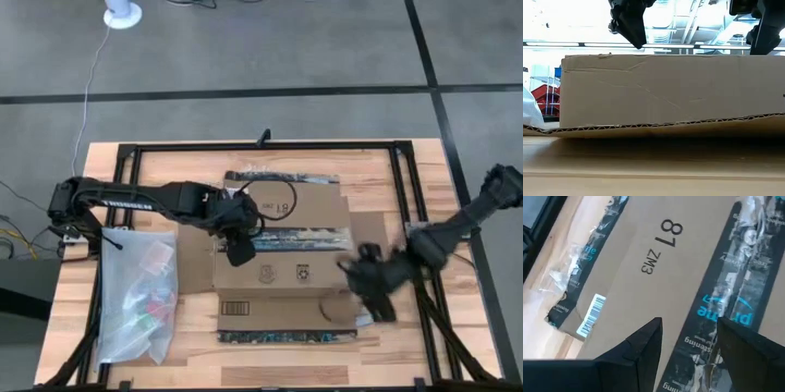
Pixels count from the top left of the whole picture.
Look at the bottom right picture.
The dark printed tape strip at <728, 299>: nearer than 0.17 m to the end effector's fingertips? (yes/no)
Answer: Yes.
